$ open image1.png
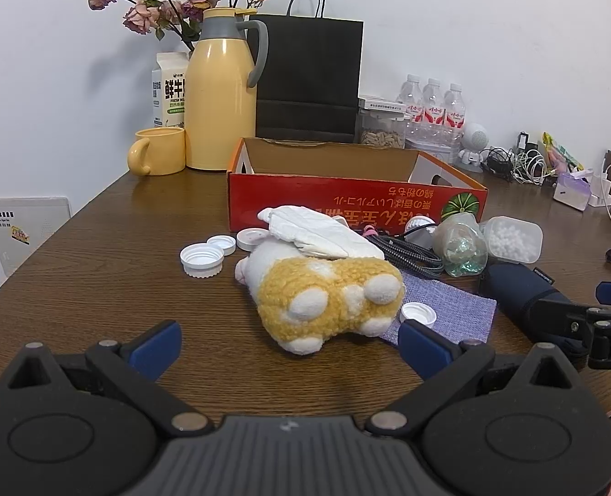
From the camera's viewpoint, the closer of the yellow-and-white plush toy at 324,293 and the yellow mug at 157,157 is the yellow-and-white plush toy.
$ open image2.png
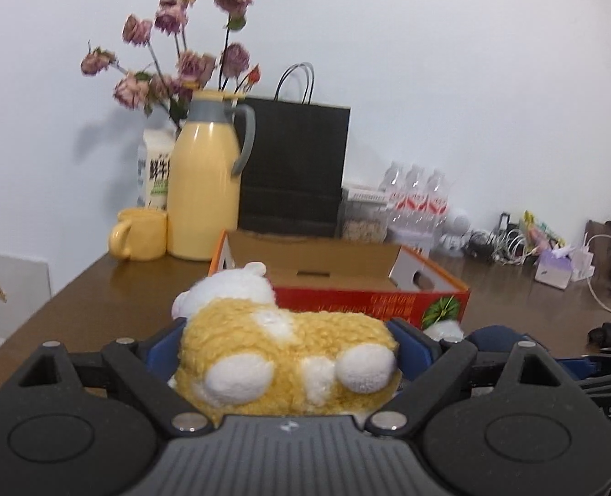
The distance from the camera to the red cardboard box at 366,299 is 15 in.
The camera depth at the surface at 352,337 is 5 in.
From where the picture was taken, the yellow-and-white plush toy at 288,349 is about 5 in away.
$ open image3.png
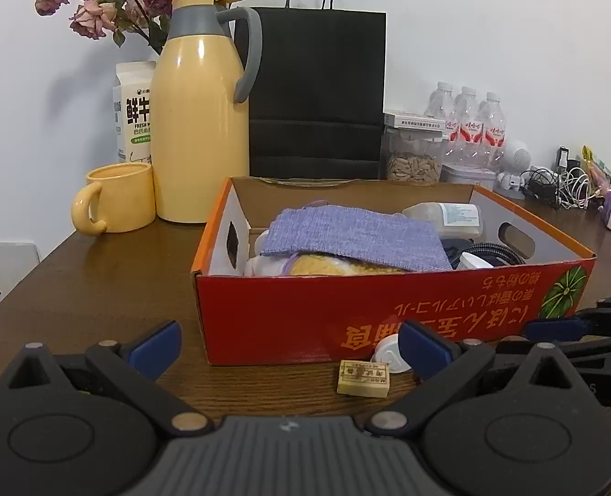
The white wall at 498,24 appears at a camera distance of 22 in.
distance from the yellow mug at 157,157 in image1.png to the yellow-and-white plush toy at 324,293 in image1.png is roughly 19 in
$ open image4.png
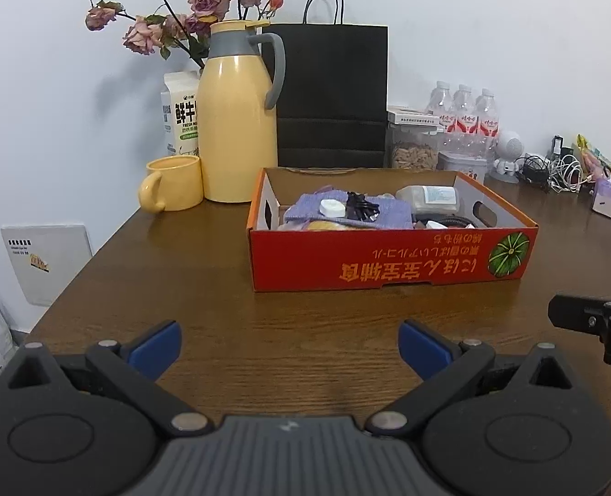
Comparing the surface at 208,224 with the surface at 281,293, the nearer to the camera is the surface at 281,293.
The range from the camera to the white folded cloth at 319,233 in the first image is 11 in.
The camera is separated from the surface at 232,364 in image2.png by 4 in.
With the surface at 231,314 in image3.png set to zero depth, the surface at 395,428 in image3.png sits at -5 in.
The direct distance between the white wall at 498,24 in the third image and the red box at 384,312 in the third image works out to 30 in.
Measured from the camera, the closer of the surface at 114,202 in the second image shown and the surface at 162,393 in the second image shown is the surface at 162,393 in the second image shown.
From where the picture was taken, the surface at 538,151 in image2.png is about 36 in away.
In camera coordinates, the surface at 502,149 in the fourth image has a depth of 29 in.
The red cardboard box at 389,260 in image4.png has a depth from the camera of 13 in.
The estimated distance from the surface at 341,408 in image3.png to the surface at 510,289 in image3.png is 6 in.
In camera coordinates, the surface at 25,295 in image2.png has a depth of 32 in.
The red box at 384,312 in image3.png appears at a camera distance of 8 in.
